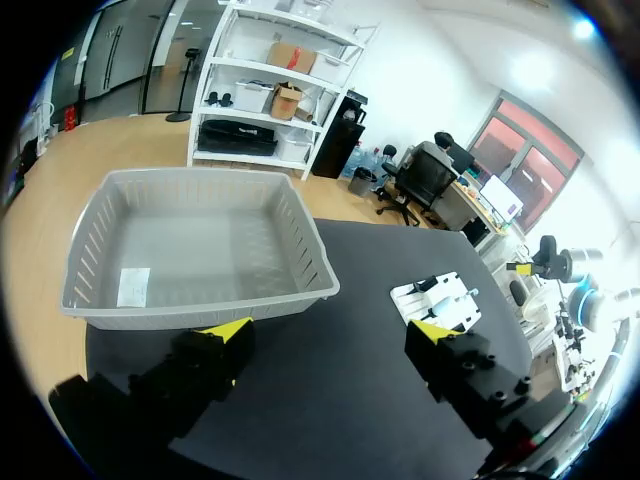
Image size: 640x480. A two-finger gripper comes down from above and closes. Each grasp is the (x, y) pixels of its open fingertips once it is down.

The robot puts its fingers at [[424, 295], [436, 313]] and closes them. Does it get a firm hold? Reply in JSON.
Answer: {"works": false, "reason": "slips"}

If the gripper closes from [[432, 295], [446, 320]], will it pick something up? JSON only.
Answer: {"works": true}

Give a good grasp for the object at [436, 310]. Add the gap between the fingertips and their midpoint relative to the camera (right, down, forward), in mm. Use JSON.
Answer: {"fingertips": [[431, 300], [442, 318]], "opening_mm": 42, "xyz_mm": [203, 123, 347]}

